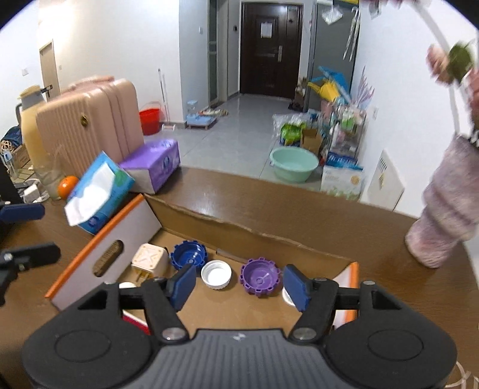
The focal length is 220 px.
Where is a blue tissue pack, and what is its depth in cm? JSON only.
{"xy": [99, 194], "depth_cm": 32.8}
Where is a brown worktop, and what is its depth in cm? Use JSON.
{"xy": [269, 209], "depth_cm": 41.7}
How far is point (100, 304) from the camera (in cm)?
7.1
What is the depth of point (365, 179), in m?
1.369
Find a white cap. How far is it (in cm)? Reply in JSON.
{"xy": [216, 274], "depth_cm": 29.6}
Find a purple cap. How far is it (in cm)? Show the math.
Position in the image: (260, 275)
Edge pixels: (246, 262), (273, 291)
Span in pixels = sqrt((273 - 246)^2 + (291 - 262)^2) = 40 px
Real span: about 5.3 cm
Depth = focal length * real span / span in pixels = 220 * 5.3 / 40 = 29.1 cm
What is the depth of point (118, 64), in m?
2.111
